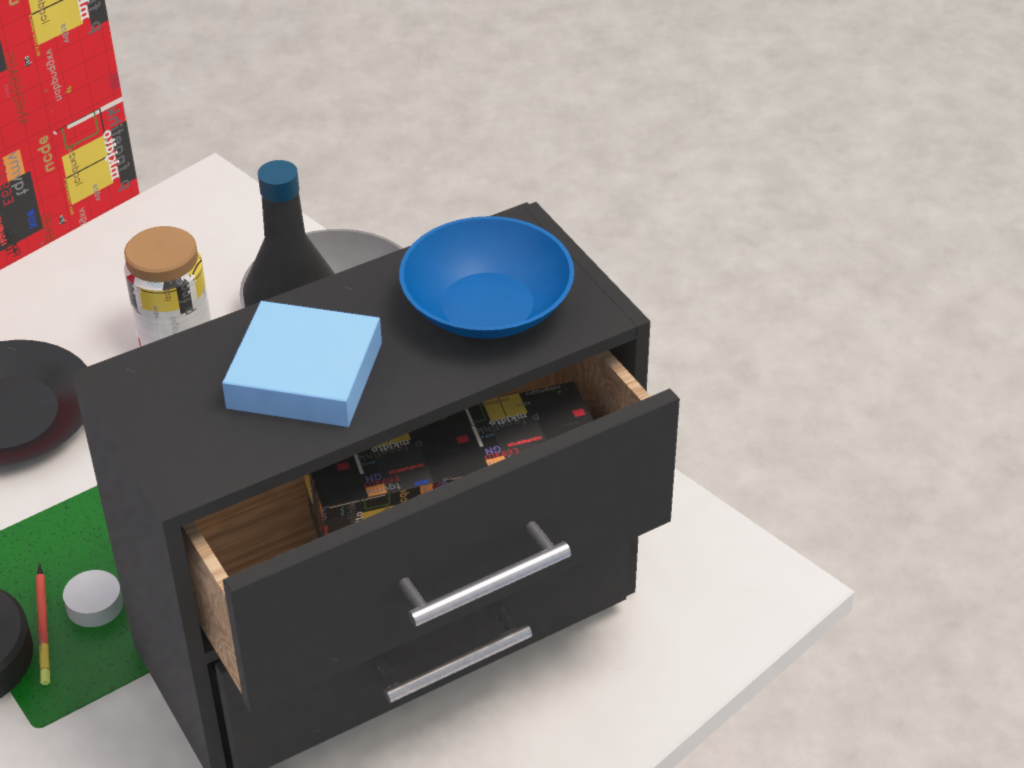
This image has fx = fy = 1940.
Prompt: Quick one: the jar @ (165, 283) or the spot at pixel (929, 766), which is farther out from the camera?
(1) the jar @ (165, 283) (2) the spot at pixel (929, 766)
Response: (2)

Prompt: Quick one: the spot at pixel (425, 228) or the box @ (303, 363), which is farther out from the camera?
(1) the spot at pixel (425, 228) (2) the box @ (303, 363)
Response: (1)

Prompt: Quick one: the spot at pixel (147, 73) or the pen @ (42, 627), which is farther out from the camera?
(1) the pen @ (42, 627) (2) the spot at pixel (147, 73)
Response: (2)

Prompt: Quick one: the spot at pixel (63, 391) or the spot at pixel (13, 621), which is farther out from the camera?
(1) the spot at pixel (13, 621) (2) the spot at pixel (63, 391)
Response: (2)

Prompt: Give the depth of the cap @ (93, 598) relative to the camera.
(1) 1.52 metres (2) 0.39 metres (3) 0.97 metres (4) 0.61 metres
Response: (1)

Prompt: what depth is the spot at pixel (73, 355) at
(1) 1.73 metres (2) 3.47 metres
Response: (1)

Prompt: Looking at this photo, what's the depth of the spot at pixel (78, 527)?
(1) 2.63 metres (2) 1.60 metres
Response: (2)

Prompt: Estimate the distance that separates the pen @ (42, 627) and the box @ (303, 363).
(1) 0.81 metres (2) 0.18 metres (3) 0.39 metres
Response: (3)

